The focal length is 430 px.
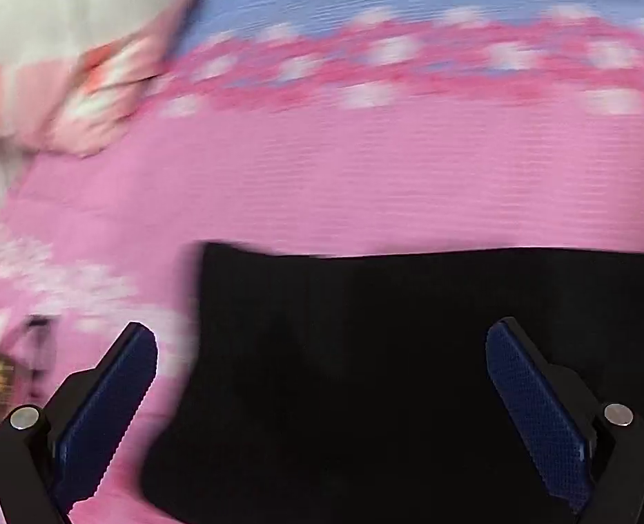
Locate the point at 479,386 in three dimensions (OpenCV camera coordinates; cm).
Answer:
(7.8, 6.4, 19.8)

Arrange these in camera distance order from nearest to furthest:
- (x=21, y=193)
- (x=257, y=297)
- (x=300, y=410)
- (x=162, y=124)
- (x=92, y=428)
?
(x=92, y=428), (x=300, y=410), (x=257, y=297), (x=162, y=124), (x=21, y=193)

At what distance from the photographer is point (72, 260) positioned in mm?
370

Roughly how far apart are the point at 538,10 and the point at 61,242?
53.4 cm

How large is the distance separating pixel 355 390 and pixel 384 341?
0.03m

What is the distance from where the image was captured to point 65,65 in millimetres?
367

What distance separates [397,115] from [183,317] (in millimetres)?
224

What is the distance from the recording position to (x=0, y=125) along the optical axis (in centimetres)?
37.5

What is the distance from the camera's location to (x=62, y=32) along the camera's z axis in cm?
34.7

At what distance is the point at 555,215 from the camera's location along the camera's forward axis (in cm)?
24.3

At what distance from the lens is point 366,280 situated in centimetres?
24.2

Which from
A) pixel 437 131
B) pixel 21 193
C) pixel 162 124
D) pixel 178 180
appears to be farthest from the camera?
pixel 21 193

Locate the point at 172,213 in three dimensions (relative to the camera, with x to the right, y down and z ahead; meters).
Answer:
(-0.127, -0.039, 0.348)

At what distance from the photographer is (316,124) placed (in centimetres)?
33.9

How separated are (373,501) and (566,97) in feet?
1.00

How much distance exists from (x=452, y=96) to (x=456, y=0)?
0.14 metres

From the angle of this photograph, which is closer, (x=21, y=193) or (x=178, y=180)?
(x=178, y=180)

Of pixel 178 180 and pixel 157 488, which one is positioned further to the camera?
pixel 178 180

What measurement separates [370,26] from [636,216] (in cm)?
30.0

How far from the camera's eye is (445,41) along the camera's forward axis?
1.097ft

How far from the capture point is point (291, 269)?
261 millimetres

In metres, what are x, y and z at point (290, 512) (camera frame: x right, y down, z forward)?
(-0.017, 0.137, 0.204)

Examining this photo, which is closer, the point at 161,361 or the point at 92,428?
the point at 92,428
